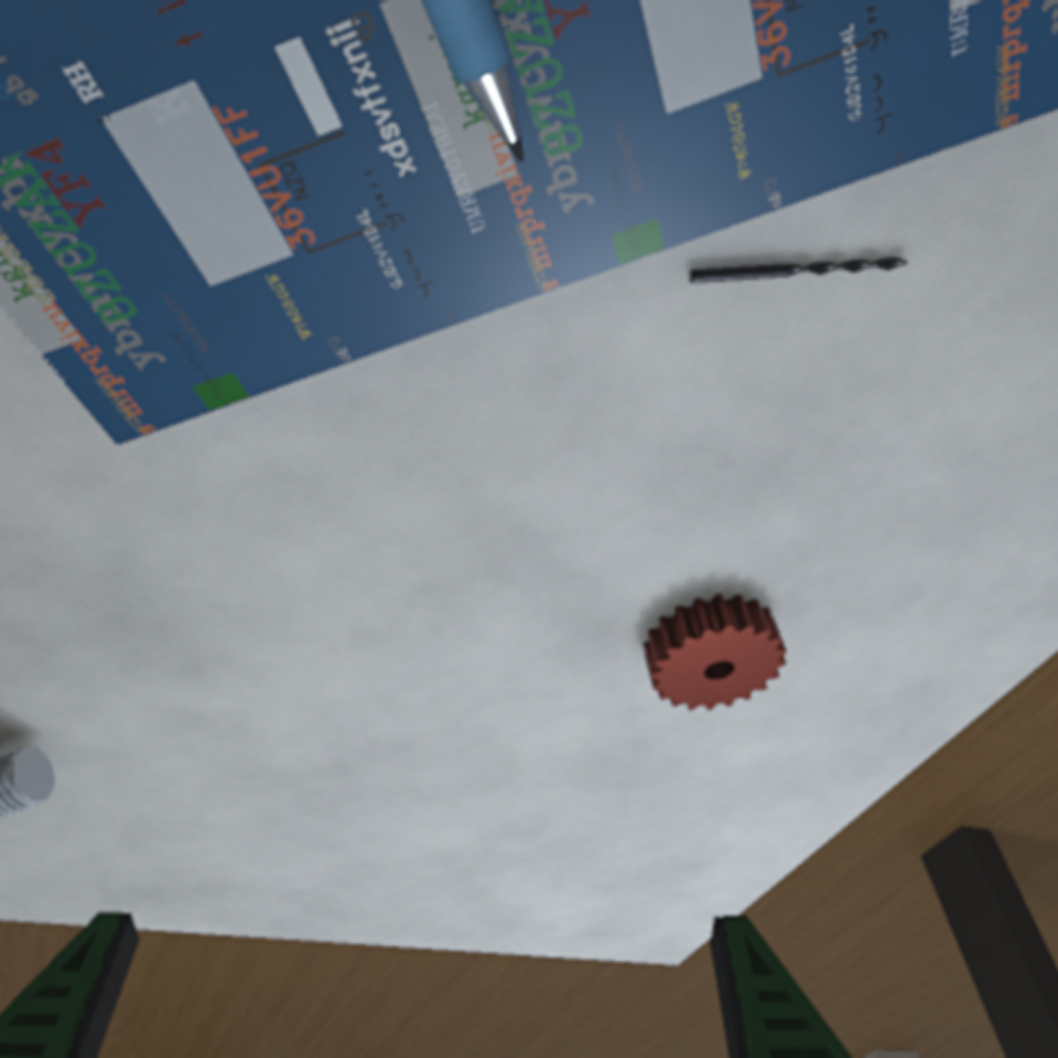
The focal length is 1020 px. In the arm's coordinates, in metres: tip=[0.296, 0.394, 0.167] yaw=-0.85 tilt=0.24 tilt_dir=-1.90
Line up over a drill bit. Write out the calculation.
Drill bit: pixel (790, 270)
Where the gripper would land: (389, 298)
Error right in the image ≈ 0.097 m
Error up in the image ≈ -0.006 m (measured in the arm's xy plane; from this camera angle, the point appears above the landing spot)
Image right, in the arm's axes = (cos(yaw), sin(yaw)) = (cos(-0.85), sin(-0.85)) = (0.660, -0.751)
Image up, in the arm's axes = (-sin(yaw), cos(yaw)) = (0.751, 0.660)
Move = error right · image right + error up · image up = 0.097 · (0.660, -0.751) + (-0.006) · (0.751, 0.660) = (0.060, -0.077) m
Goal = tip + move = (0.296, 0.394) + (0.060, -0.077) = (0.356, 0.317) m
Length of the move = √(0.060² + (-0.077)²) = 0.098 m
Lined up to begin with (within 0.02 m)? 0.098 ≥ 0.02, so no
